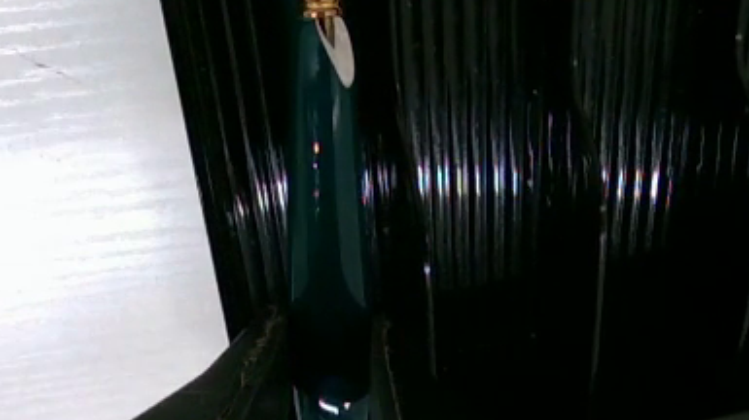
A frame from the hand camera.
How far should the end effector advance along its axis to be level with the black tray near [596, 61]?
approximately 68 millimetres

How far the fingers are from the gold utensil near [325, 207]?
approximately 28 millimetres

left or right to line up w/ the black tray near [596, 61]?
right

